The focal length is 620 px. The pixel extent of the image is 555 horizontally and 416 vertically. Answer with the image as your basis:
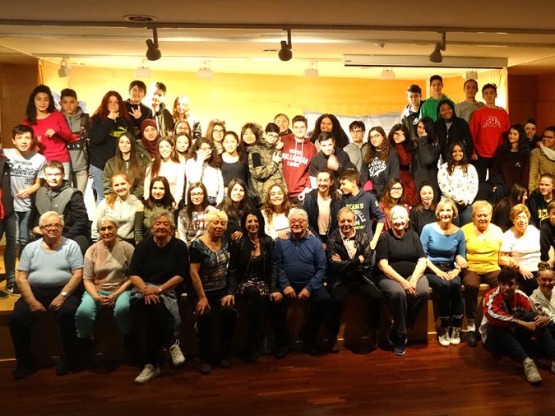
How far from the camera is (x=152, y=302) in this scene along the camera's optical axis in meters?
5.02

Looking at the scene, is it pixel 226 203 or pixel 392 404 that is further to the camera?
pixel 226 203

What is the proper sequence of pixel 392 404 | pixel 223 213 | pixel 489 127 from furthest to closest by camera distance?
pixel 489 127
pixel 223 213
pixel 392 404

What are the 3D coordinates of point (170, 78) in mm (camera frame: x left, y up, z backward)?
(1600, 1942, -9359)

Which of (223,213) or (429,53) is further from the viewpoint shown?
(429,53)

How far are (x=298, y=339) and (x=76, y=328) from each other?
6.21 ft

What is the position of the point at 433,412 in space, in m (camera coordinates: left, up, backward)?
(-1.10, -1.43, -4.30)

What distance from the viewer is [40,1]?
4.58m

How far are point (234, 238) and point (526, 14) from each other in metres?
3.06

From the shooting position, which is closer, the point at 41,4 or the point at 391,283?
the point at 41,4

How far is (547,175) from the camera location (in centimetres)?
636

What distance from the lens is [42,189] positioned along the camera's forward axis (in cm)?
582

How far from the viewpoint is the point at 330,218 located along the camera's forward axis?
603 centimetres

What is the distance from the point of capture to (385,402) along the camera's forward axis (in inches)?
176

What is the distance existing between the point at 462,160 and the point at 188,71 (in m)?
4.63

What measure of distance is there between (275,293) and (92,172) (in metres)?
2.57

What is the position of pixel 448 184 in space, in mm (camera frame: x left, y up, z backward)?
(-1813, 249, -6490)

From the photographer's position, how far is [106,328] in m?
5.32

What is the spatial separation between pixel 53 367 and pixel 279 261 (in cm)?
208

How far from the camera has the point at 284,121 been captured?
7.21 meters

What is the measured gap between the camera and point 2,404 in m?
4.56

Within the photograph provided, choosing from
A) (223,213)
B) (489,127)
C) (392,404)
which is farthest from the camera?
(489,127)

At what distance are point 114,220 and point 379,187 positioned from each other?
2.79 meters
